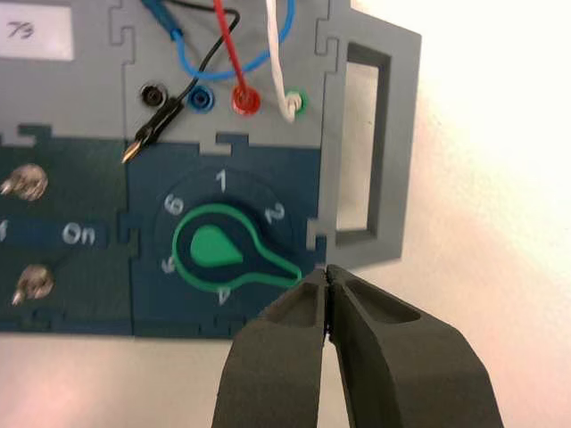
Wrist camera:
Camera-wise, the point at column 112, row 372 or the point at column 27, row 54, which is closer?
point at column 27, row 54
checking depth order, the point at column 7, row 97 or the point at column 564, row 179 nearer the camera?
point at column 7, row 97
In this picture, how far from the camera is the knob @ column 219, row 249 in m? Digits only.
0.184
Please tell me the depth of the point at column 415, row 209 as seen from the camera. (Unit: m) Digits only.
0.289
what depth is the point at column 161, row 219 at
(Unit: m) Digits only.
0.203
